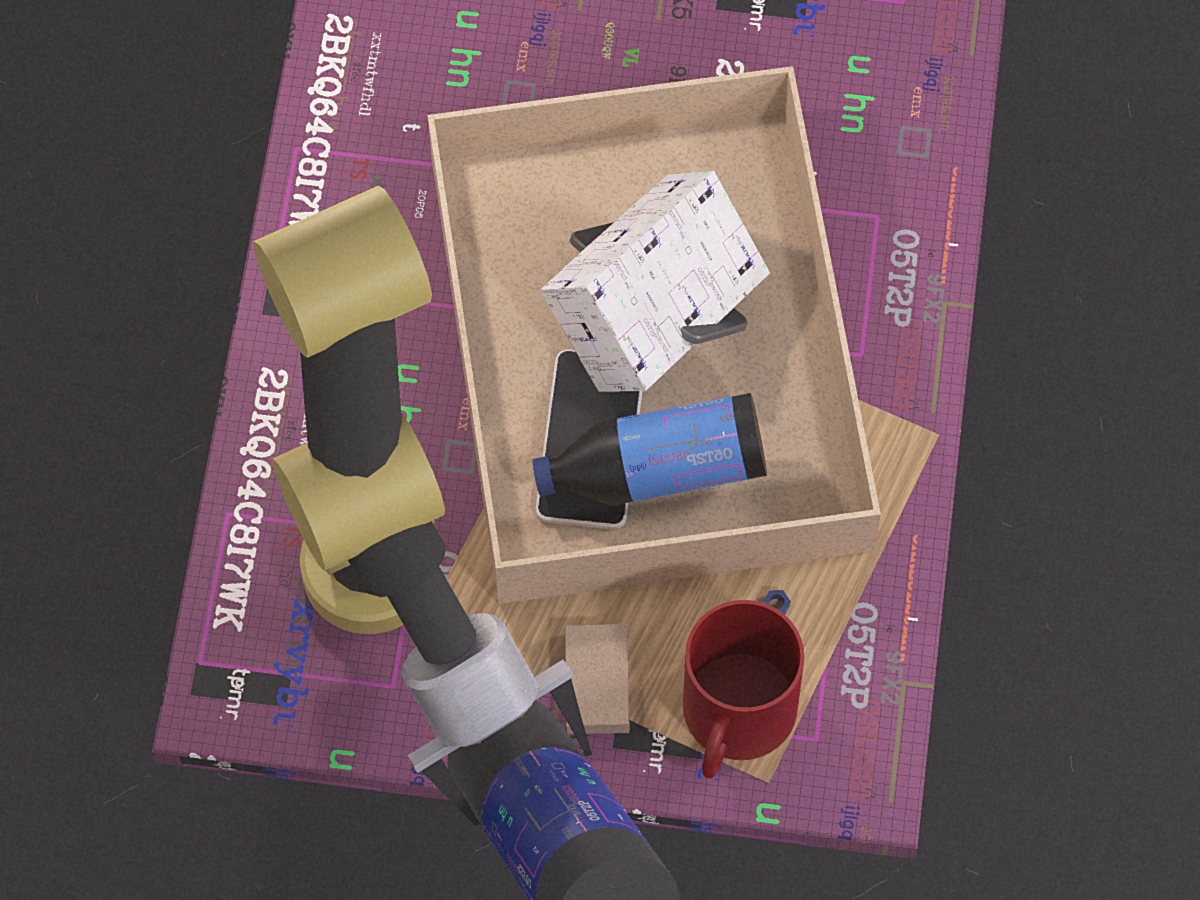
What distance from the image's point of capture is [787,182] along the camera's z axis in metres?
3.12

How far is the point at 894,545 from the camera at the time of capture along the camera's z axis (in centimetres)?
299.7

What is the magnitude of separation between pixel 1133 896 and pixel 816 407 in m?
0.73

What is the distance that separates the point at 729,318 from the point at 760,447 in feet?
0.41

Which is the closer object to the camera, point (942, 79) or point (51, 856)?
point (942, 79)

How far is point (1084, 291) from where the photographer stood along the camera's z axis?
3.77 metres

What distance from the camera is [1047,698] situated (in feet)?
11.81

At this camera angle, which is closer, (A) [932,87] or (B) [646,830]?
(A) [932,87]

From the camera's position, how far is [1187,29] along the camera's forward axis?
12.777ft

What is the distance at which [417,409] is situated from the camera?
304.5 centimetres

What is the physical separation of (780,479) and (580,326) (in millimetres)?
205

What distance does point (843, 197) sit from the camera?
10.241 feet

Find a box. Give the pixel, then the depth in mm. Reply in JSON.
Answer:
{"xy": [599, 675], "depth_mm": 2930}

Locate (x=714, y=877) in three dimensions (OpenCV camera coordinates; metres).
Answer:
(0.107, 0.399, 3.531)

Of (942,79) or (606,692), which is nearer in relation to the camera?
(606,692)

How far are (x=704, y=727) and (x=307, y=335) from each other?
636mm

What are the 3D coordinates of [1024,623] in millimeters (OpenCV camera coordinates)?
(407, 166, 3632)

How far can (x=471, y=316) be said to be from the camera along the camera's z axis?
10.085 ft
